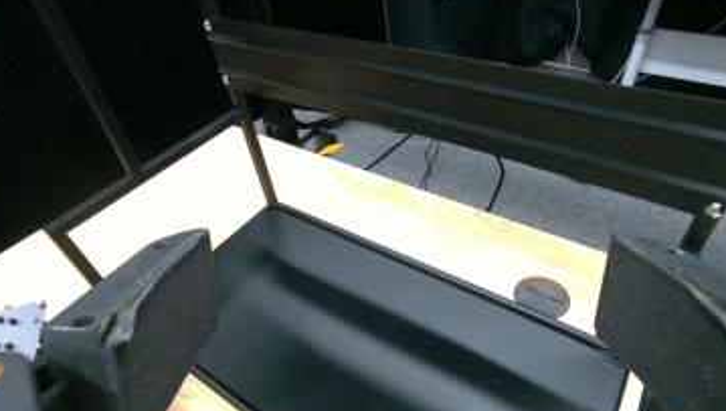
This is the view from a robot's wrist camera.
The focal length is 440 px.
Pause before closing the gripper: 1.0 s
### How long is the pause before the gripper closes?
The pause before the gripper closes is 1.0 s.

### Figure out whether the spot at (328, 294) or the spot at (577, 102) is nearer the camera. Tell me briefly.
Looks like the spot at (577, 102).

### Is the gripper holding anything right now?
No, the gripper's jaws are open with nothing between them.

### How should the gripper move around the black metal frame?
Slowly, without bumping its bars.

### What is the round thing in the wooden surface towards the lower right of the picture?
It looks like a round hole cut through the wood, with grey showing through it.

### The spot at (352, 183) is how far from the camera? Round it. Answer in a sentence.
The depth is 51 cm.

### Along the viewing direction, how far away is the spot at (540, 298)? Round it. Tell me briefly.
Depth: 37 cm.

